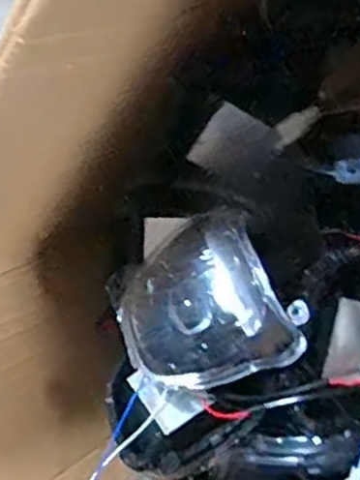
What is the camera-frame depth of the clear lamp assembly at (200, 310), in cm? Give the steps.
Edges: (192, 216), (269, 369)
Actual size across the view ≈ 13.6 cm
Size in the image = √((269 − 192)² + (369 − 216)²) = 171 px
Focal length ≈ 690 px
Depth = focal length × actual size / size in the image = 690 × 13.6 / 171 = 54.9 cm
